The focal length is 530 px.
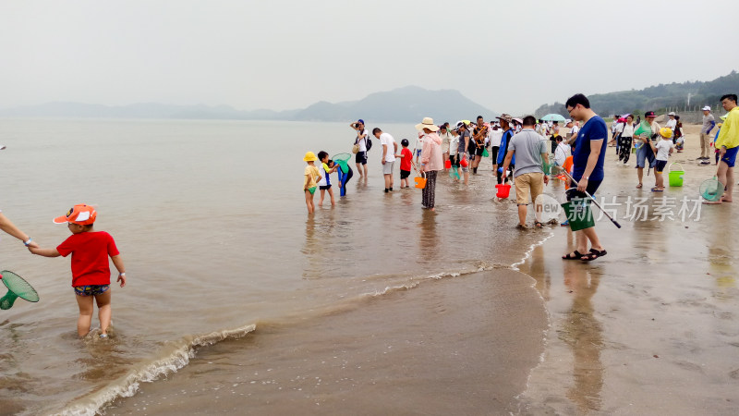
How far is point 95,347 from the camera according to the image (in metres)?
4.75

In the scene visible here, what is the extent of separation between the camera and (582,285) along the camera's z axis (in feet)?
19.3

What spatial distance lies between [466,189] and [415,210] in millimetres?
4128

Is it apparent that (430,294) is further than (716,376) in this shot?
Yes

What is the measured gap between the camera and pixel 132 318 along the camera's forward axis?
5.46 m

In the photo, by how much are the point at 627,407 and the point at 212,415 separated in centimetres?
269

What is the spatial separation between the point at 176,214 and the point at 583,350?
988 centimetres

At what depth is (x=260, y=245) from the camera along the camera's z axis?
871 centimetres

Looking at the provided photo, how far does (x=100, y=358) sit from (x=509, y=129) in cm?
1059

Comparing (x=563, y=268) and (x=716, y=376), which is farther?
(x=563, y=268)

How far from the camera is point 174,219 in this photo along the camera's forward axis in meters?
11.3

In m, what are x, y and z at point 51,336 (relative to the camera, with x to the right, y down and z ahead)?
(-3.02, 1.22, 5.02)

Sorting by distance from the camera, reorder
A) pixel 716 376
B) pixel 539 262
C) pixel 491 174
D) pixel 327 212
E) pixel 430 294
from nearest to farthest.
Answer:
pixel 716 376
pixel 430 294
pixel 539 262
pixel 327 212
pixel 491 174

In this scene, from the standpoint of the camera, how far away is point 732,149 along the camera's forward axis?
10.1 meters

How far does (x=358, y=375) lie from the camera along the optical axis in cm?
395

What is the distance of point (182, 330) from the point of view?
5059mm

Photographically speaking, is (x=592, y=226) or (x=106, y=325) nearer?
(x=106, y=325)

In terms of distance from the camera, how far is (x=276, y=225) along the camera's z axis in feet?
34.7

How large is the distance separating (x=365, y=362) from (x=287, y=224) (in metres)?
6.76

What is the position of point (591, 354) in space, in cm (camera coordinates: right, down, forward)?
(173, 114, 412)

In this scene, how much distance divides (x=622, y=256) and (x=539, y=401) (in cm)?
434

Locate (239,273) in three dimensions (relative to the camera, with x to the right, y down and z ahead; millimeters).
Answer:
(-1729, 868, 7039)

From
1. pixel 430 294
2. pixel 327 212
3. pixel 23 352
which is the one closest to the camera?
pixel 23 352
